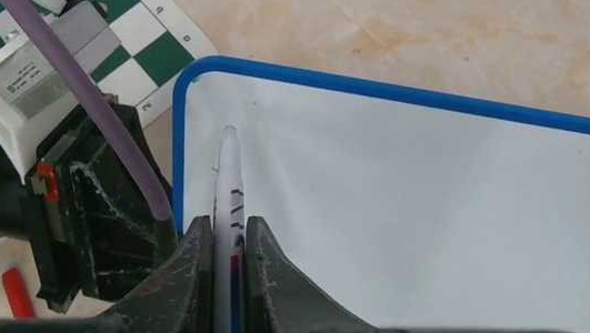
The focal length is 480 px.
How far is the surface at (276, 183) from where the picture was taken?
The surface at (276, 183) appears at a camera distance of 22.5 centimetres.
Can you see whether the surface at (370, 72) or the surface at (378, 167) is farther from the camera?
Of the surface at (370, 72) and the surface at (378, 167), the camera is farther from the surface at (370, 72).
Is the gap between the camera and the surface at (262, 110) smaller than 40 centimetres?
yes
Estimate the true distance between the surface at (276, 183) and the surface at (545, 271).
Straight-line distance, the surface at (276, 183) to the surface at (545, 271): 13.4 centimetres.
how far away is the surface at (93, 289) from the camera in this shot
The surface at (93, 289) lies at roughly 25.1 centimetres from the camera.
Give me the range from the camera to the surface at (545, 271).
The surface at (545, 271) appears at a camera distance of 23.9 centimetres.
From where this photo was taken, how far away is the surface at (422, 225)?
The surface at (422, 225) lies at roughly 23.0 centimetres from the camera.
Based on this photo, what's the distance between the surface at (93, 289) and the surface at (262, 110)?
Measured in 3D, the distance from the surface at (93, 289) to the surface at (262, 110) is 13.9 centimetres.
